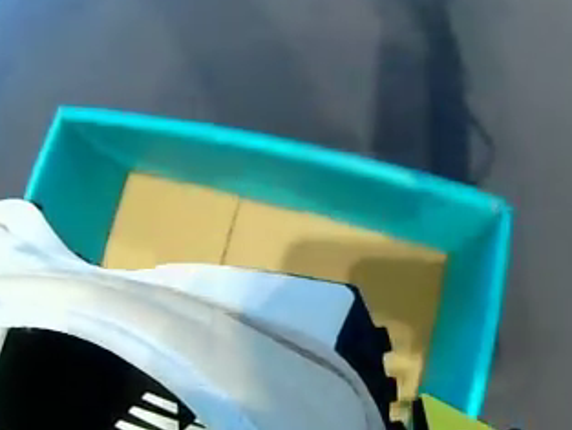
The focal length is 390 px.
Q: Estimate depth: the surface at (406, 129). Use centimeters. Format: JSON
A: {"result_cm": 39}
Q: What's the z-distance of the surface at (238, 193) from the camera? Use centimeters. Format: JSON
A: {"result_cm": 38}
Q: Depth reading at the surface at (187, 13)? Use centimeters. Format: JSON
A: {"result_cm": 48}
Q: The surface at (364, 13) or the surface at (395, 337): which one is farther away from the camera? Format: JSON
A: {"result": "surface at (364, 13)"}
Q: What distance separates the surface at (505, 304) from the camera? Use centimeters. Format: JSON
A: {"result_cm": 33}
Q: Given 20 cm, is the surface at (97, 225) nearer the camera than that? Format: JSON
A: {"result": false}
